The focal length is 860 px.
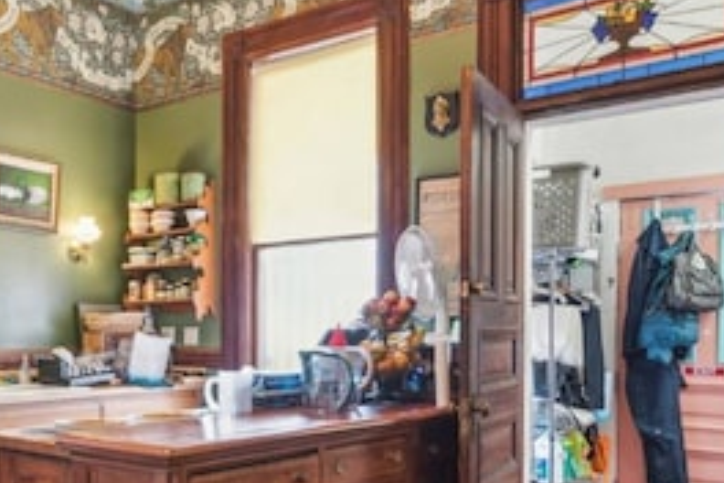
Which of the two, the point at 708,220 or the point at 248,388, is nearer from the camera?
the point at 248,388

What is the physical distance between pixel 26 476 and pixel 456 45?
9.78 feet

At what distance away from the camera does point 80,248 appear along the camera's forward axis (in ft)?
17.0

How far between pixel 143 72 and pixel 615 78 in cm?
296

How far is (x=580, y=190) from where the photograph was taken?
15.7ft

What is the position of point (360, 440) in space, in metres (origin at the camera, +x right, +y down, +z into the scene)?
(-0.02, 0.69, 2.98)

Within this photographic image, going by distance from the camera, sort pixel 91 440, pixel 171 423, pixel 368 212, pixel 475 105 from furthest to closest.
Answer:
pixel 368 212 → pixel 475 105 → pixel 171 423 → pixel 91 440

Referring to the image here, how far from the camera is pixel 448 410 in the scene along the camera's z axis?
11.5 feet

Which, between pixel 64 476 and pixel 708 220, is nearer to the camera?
pixel 64 476

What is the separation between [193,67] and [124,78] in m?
0.54

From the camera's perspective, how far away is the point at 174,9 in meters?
5.51

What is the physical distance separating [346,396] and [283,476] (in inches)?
30.0

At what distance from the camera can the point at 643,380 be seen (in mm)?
4762

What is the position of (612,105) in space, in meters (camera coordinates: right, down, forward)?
(1.04, -0.57, 4.10)

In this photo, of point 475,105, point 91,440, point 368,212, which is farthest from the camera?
point 368,212

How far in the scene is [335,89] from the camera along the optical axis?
16.1 ft

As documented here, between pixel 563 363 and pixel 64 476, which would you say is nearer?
pixel 64 476

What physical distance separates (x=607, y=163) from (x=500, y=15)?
118 cm

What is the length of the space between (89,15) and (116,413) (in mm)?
2582

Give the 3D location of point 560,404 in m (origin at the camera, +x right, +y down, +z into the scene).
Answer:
(0.98, 0.85, 4.66)

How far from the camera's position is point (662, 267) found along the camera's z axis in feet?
15.6

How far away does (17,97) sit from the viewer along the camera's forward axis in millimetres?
4826

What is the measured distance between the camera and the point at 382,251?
4.54 metres
